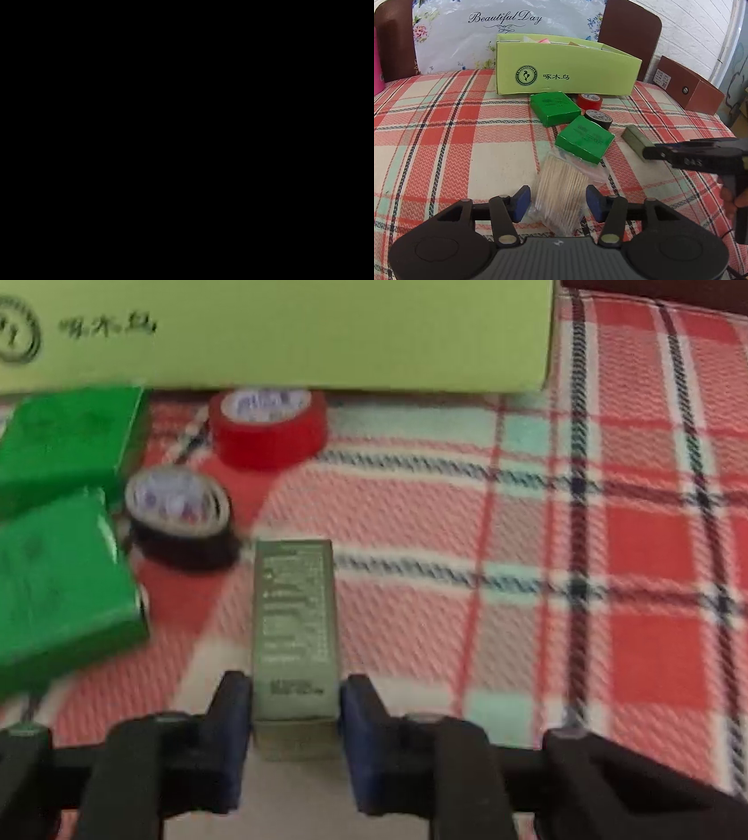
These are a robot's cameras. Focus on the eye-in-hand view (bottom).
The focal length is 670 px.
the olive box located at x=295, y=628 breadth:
0.7 in
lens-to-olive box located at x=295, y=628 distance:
5.7 in
